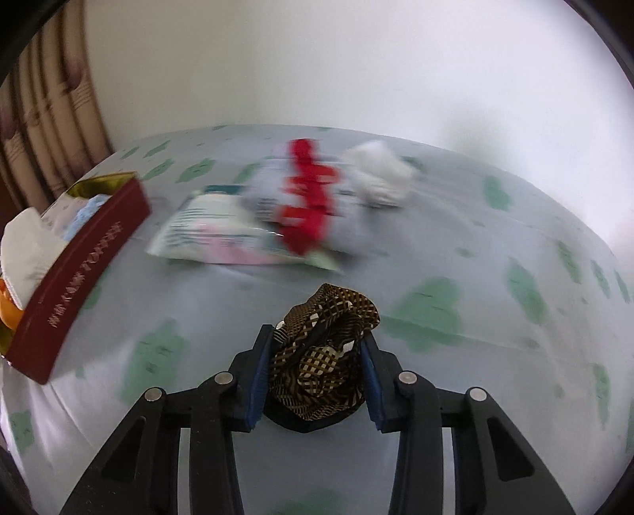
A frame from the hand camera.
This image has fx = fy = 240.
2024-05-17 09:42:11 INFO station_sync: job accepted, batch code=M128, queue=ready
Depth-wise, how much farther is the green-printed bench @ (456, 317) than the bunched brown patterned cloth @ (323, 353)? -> 1.7 inches
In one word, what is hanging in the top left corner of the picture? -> Curtain
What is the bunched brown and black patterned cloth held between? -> Your gripper's two fingers
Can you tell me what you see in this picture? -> Your gripper is holding a bunched brown and black patterned cloth over a table covered in a pale cloth with green prints, with a dark red box on the left and a soft plastic packet, something bright red and a crumpled white item further back.
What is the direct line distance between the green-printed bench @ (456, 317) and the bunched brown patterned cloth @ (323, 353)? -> 3.9 inches
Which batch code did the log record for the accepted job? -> The log recorded batch code M128.
